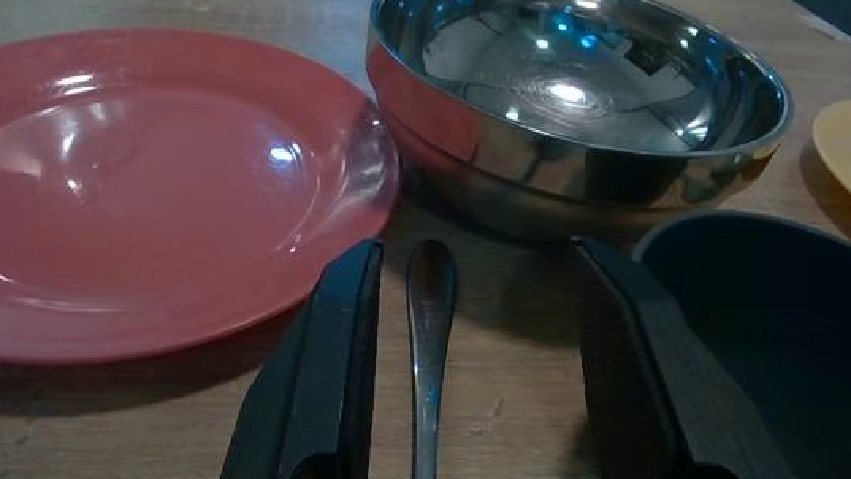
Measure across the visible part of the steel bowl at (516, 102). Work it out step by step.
Actual span ≈ 14.8 cm
Edges: (372, 82), (778, 140)
Span in pixels = √((778 − 372)² + (140 − 82)²) = 410 px
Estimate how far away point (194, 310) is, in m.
0.198
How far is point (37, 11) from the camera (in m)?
0.377
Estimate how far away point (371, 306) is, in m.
0.089
